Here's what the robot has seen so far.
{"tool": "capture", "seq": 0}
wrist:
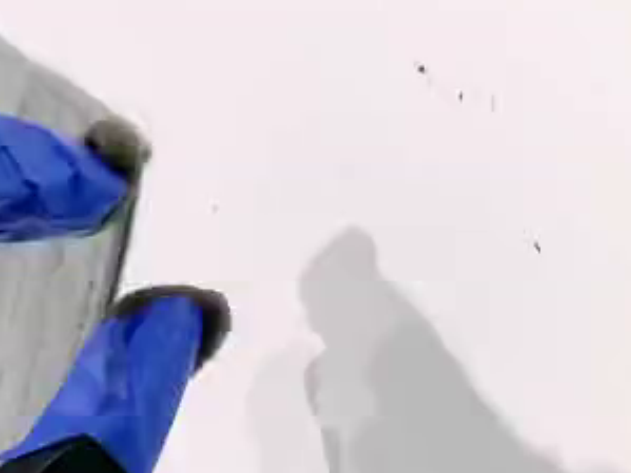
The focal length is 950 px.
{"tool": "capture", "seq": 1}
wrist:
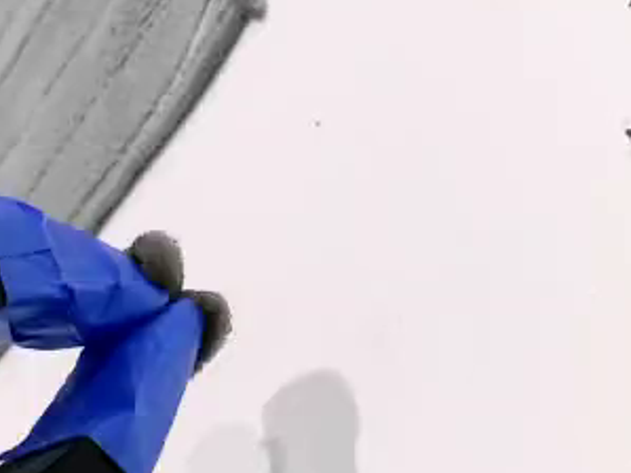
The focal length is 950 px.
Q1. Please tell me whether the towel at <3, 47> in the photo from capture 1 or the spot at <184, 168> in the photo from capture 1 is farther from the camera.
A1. the towel at <3, 47> in the photo from capture 1

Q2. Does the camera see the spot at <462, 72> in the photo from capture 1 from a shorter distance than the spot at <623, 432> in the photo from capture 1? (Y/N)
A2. N

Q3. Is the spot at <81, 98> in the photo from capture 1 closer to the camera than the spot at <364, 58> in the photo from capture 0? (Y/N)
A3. N

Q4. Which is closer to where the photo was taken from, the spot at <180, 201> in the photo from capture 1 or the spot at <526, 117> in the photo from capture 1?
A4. the spot at <526, 117> in the photo from capture 1

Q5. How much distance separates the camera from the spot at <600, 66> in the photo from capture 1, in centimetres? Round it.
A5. 14 centimetres

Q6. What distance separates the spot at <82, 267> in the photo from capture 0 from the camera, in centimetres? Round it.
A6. 25 centimetres

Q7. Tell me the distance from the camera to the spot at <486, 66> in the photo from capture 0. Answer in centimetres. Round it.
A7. 14 centimetres

